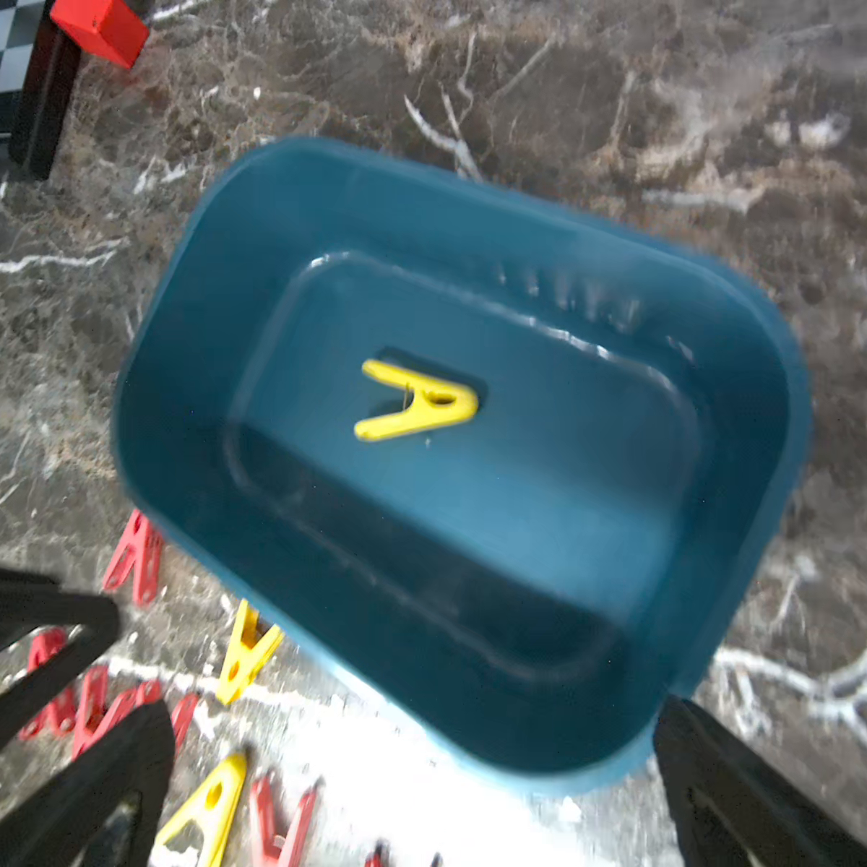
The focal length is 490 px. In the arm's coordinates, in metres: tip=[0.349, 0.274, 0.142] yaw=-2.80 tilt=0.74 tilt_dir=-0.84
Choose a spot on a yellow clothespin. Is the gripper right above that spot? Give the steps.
Yellow clothespin: at (441, 402)
Going straight down, the gripper lands at: (504, 634)
Error right in the image ~ -0.025 m
Error up in the image ~ 0.097 m
Image right, in the arm's axes = (cos(yaw), sin(yaw)) = (cos(-2.80), sin(-2.80)) = (-0.942, -0.335)
Image up, in the arm's axes = (-sin(yaw), cos(yaw)) = (0.335, -0.942)
Move = error right * image right + error up * image up = -0.025 * (-0.942, -0.335) + 0.097 * (0.335, -0.942) = (0.056, -0.083) m
Goal = tip + move = (0.349, 0.274) + (0.056, -0.083) = (0.405, 0.191) m
Distance to move = sqrt(0.056**2 + (-0.083)**2) = 0.100 m
Lined up (within 0.02 m)? 0.100 >= 0.02, so no
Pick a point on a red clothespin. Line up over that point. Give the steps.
Red clothespin: at (137, 549)
Going straight down, the gripper lands at: (504, 634)
Error right in the image ~ -0.200 m
Error up in the image ~ 0.033 m
Image right, in the arm's axes = (cos(yaw), sin(yaw)) = (cos(-2.80), sin(-2.80)) = (-0.942, -0.335)
Image up, in the arm's axes = (-sin(yaw), cos(yaw)) = (0.335, -0.942)
Move = error right * image right + error up * image up = -0.200 * (-0.942, -0.335) + 0.033 * (0.335, -0.942) = (0.199, 0.036) m
Goal = tip + move = (0.349, 0.274) + (0.199, 0.036) = (0.548, 0.310) m
Distance to move = sqrt(0.199**2 + 0.036**2) = 0.202 m
Lined up to begin with (within 0.02 m)? 0.202 >= 0.02, so no
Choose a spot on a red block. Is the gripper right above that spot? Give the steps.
Red block: at (99, 31)
Going straight down, the gripper lands at: (504, 634)
Error right in the image ~ -0.253 m
Error up in the image ~ 0.353 m
Image right, in the arm's axes = (cos(yaw), sin(yaw)) = (cos(-2.80), sin(-2.80)) = (-0.942, -0.335)
Image up, in the arm's axes = (-sin(yaw), cos(yaw)) = (0.335, -0.942)
Move = error right * image right + error up * image up = -0.253 * (-0.942, -0.335) + 0.353 * (0.335, -0.942) = (0.357, -0.248) m
Goal = tip + move = (0.349, 0.274) + (0.357, -0.248) = (0.706, 0.026) m
Distance to move = sqrt(0.357**2 + (-0.248)**2) = 0.435 m
Lined up (within 0.02 m)? 0.435 >= 0.02, so no
